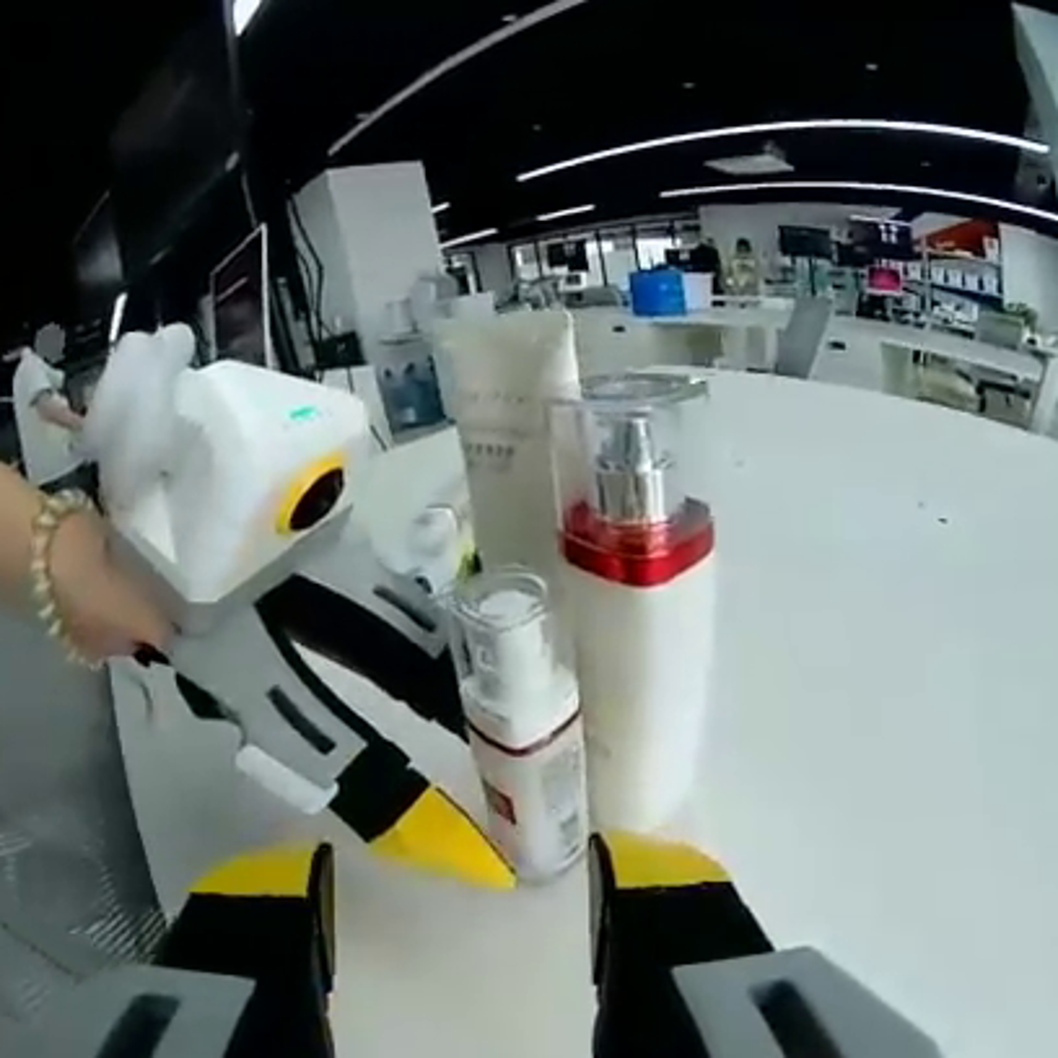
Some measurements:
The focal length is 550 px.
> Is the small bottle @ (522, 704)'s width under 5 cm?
Yes.
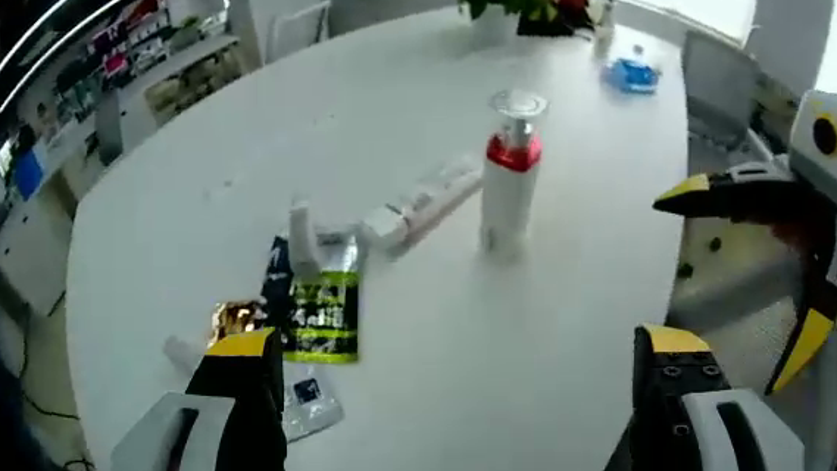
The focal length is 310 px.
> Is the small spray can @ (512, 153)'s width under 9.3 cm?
Yes.
